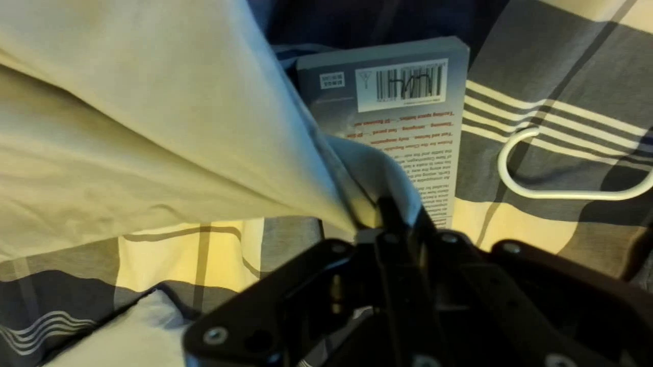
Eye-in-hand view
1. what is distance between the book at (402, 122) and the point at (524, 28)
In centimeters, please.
9.5 centimeters
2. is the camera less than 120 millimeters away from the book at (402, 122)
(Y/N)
N
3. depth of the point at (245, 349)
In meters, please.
0.085 meters
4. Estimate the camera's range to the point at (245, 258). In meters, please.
0.327 meters
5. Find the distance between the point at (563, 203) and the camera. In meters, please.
0.323 meters
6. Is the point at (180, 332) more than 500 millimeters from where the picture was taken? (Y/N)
N
